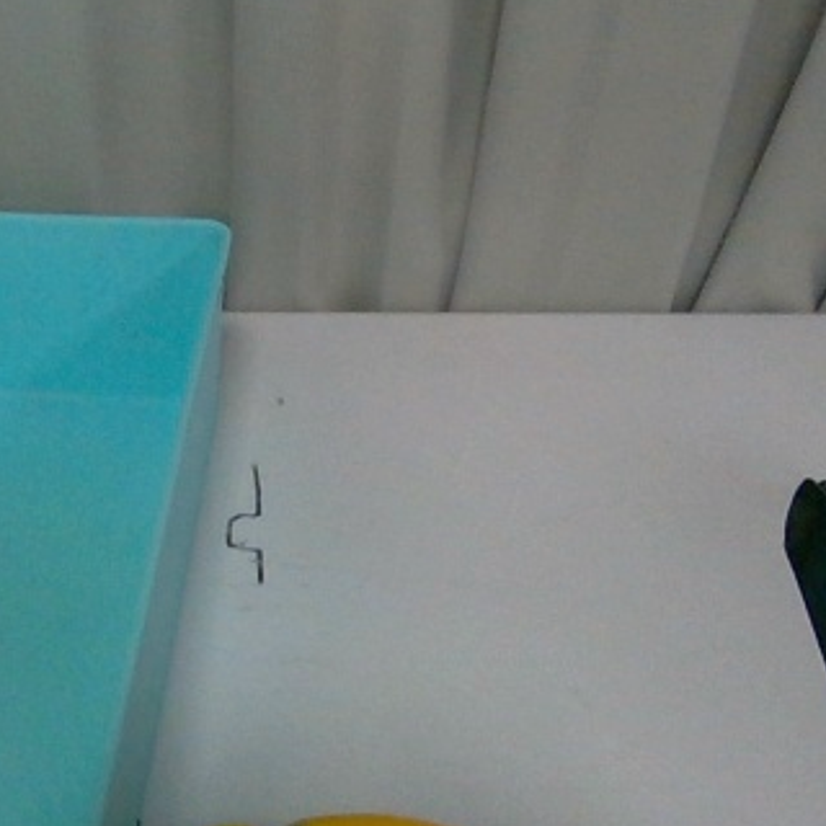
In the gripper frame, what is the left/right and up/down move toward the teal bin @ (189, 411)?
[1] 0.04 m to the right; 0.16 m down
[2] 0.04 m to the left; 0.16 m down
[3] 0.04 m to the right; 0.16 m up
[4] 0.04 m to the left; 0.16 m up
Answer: [2] 0.04 m to the left; 0.16 m down
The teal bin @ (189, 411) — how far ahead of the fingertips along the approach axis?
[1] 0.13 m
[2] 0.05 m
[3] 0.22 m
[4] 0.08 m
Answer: [3] 0.22 m
